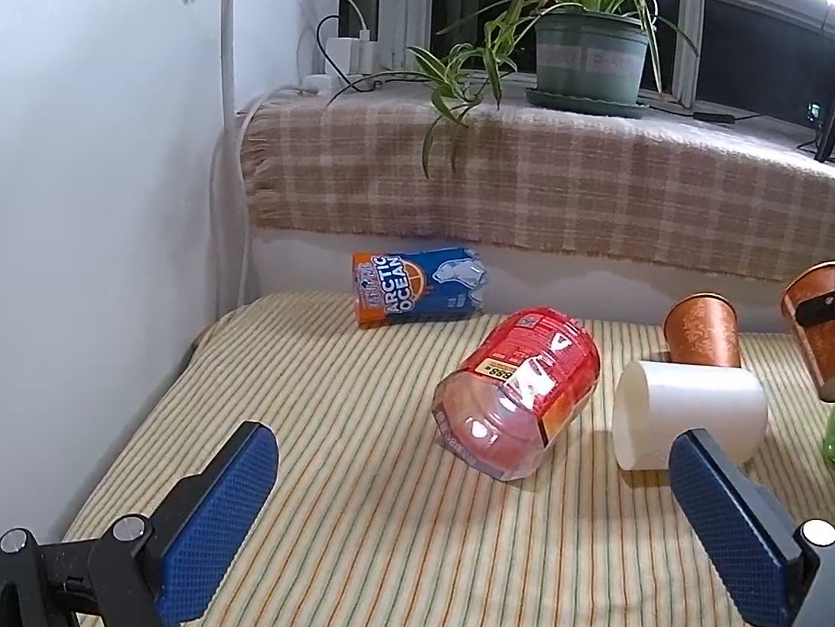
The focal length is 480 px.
Q: If the red jar is ranked as less distant from the camera than the potted plant, is that ranking wrong or correct?
A: Correct
Q: Reading the image from its top edge downward, does the potted plant come before the red jar?
A: Yes
Q: Rejecting the object shown higher in the frame, which of the potted plant or the red jar would be chosen?
A: The red jar
Q: To slide the held cup seen at (833, 340) toward the potted plant, which way should I push it, right or left, from the camera's view?
A: Left
Q: In a mirrored, selfie-style preview of this shot, which way from the held cup seen at (833, 340) is the potted plant: right or left?
A: Right
Q: Is there more horizontal room between the white cup seen at (690, 414) and the right edge of the photo than between it and the left edge?
A: No
